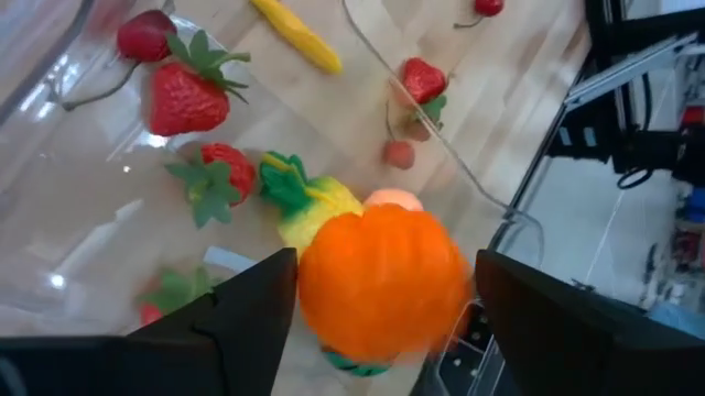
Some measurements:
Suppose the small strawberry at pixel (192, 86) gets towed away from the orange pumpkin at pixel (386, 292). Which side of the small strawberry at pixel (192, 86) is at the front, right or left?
left

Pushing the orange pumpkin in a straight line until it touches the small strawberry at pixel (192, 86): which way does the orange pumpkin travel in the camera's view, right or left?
left

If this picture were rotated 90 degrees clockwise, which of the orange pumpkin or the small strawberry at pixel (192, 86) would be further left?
the orange pumpkin

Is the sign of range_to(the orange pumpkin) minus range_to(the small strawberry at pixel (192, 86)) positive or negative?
negative

